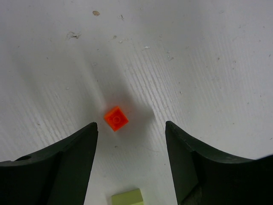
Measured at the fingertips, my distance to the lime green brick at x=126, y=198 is 80 millimetres.
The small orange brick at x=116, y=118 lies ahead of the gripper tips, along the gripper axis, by 6 millimetres.
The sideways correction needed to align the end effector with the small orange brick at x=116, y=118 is 14 millimetres to the left.
